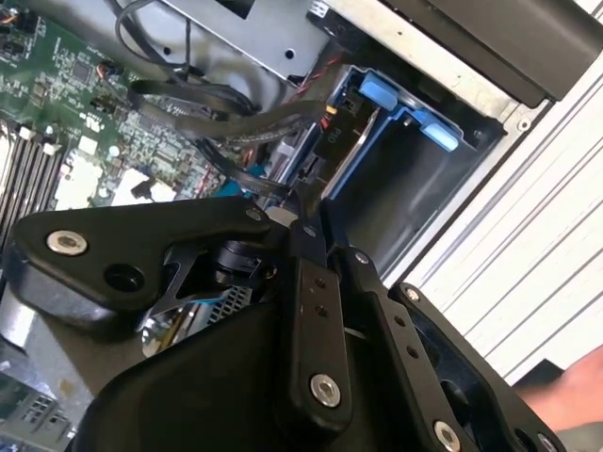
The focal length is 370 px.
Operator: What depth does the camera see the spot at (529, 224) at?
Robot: 0.332 m
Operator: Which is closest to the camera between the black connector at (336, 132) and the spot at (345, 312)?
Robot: the spot at (345, 312)
